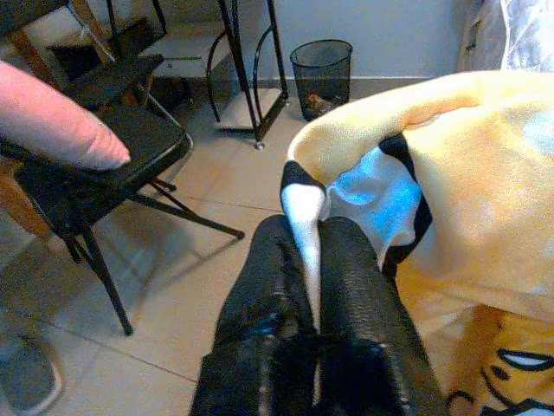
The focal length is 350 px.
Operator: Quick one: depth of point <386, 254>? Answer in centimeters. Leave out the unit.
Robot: 9.9
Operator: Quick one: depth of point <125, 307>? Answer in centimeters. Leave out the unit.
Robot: 95.9
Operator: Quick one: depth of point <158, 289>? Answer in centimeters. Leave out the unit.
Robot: 97.4
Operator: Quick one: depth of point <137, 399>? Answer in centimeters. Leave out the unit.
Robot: 80.7
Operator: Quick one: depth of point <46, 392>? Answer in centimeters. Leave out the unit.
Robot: 84.6
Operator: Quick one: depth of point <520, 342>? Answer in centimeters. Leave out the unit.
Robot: 11.3
